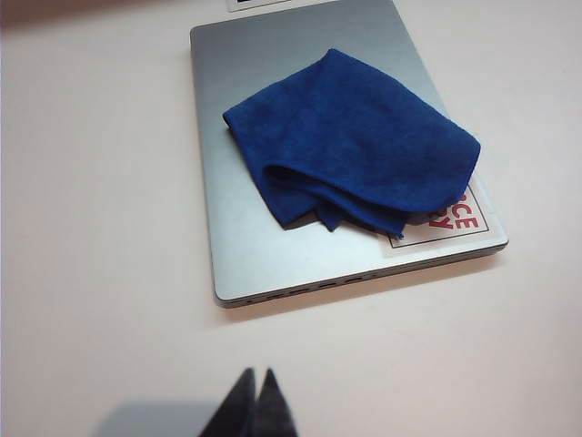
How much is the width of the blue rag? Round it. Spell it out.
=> Sixteen centimetres
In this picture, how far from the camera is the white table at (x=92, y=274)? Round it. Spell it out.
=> Thirty-five centimetres
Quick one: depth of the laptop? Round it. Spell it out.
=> Thirty-three centimetres
